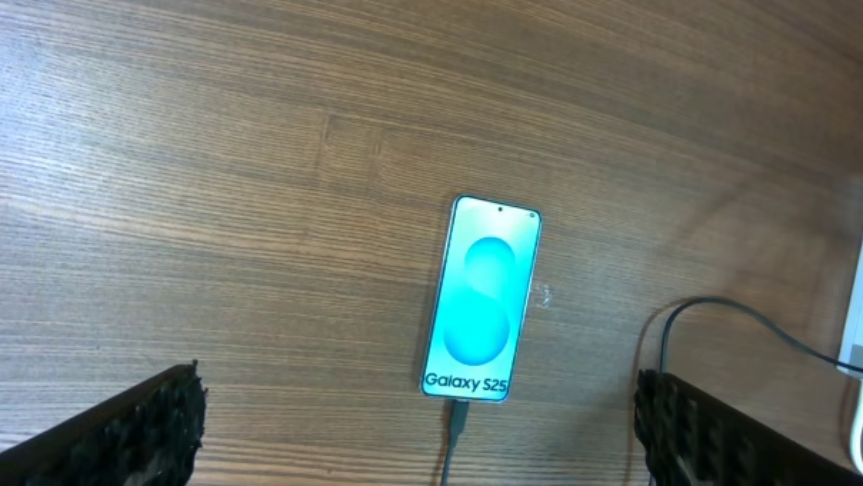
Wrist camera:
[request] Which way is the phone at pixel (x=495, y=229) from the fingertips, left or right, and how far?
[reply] It comes to 1.9 inches right.
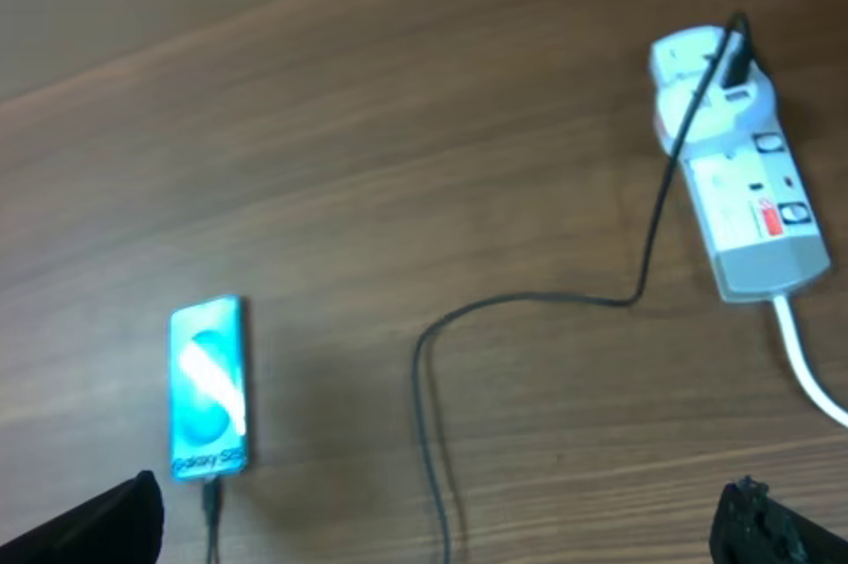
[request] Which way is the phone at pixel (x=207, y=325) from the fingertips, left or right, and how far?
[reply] It comes to 7.8 inches left.
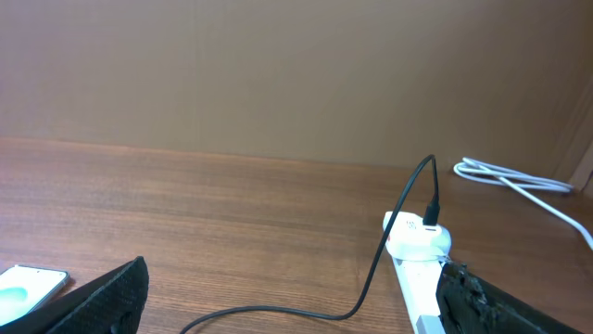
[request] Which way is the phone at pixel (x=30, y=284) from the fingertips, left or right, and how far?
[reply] It comes to 10.6 inches left.
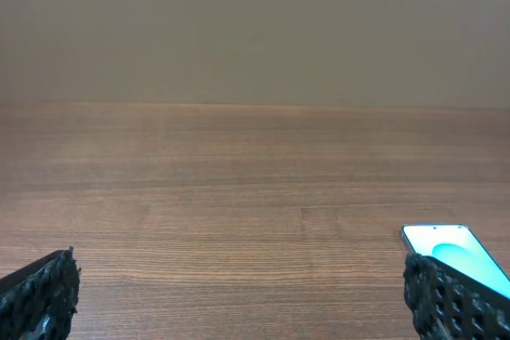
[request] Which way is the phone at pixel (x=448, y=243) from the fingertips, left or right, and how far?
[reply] It comes to 7.6 inches right.
